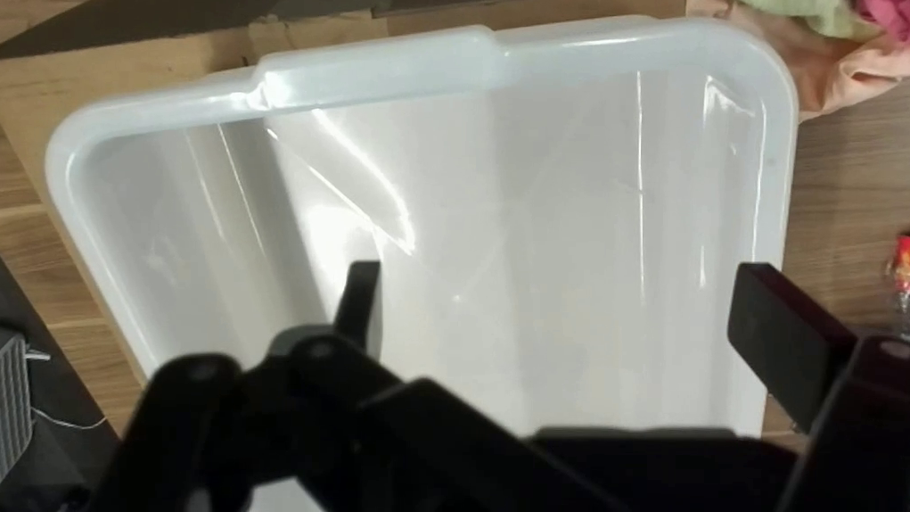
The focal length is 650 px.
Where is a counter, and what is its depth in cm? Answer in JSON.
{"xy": [852, 227], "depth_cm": 63.9}
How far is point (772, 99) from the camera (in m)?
0.207
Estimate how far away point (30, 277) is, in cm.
79.9
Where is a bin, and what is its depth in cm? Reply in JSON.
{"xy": [380, 70], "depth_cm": 21.1}
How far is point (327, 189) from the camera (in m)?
0.356
